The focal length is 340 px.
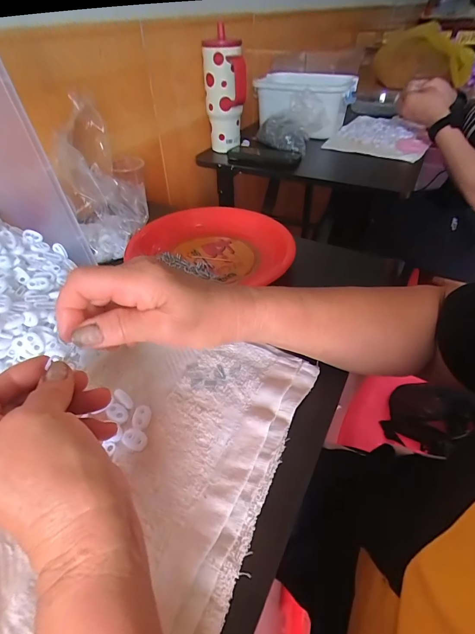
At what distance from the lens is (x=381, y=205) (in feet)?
2.647

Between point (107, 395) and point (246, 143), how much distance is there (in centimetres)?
83.1

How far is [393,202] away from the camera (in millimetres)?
799

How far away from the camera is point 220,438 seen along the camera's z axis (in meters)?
0.280

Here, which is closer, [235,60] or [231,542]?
[231,542]

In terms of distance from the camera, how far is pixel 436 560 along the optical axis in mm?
198

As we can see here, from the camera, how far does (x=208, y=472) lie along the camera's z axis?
260 mm

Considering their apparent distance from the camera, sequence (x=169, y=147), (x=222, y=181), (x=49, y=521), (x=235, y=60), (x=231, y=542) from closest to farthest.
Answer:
(x=49, y=521)
(x=231, y=542)
(x=235, y=60)
(x=169, y=147)
(x=222, y=181)

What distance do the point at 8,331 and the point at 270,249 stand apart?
323 mm

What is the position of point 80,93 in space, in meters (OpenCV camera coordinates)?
(-0.217, -0.309, 0.472)

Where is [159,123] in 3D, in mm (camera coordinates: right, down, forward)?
(-163, -403, 713)

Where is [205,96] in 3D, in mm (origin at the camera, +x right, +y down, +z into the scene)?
(-69, -480, 744)

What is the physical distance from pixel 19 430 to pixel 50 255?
0.984 feet

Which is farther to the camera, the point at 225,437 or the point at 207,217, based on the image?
the point at 207,217

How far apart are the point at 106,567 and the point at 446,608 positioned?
0.176 m

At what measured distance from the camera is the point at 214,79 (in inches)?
27.70

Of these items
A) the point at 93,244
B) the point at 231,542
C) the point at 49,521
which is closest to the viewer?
the point at 49,521

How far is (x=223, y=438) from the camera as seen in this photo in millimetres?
281

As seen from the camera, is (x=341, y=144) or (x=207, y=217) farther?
(x=341, y=144)

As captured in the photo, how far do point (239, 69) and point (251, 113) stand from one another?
1.042 ft

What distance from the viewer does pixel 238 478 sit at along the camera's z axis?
254mm

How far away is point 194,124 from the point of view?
0.794 meters

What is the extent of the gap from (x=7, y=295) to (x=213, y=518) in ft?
0.962
